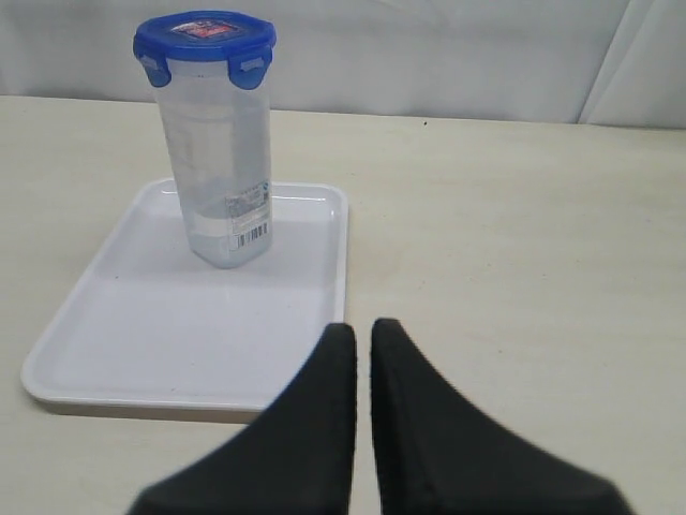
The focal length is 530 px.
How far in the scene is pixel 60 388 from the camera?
1.076 feet

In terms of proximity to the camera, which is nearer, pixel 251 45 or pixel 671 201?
pixel 251 45

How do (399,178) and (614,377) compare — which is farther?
(399,178)

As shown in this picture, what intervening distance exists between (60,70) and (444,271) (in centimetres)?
58.5

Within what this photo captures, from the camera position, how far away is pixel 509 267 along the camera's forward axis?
45.4 cm

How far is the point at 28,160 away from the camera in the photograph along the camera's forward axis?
0.56 meters

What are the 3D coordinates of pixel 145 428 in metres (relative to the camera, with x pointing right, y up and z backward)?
(-0.116, -0.113, -0.313)

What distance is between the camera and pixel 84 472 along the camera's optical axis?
289 mm

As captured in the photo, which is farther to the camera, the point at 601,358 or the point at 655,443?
the point at 601,358

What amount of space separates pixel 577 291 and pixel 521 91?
1.161ft

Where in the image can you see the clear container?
[221,161]

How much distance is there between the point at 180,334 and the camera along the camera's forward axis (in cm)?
37.4

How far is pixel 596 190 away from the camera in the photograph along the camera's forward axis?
1.879 feet

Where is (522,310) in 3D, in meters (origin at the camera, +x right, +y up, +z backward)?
(0.140, -0.058, -0.410)

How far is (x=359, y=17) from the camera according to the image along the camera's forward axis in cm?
64.5

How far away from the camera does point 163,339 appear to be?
37.0 cm

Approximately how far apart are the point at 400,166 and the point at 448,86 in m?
0.17

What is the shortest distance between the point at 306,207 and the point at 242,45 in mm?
214

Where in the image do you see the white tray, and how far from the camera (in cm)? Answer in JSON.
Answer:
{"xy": [118, 342], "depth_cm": 36.5}

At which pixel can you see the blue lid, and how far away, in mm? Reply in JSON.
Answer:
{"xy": [203, 39], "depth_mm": 323}
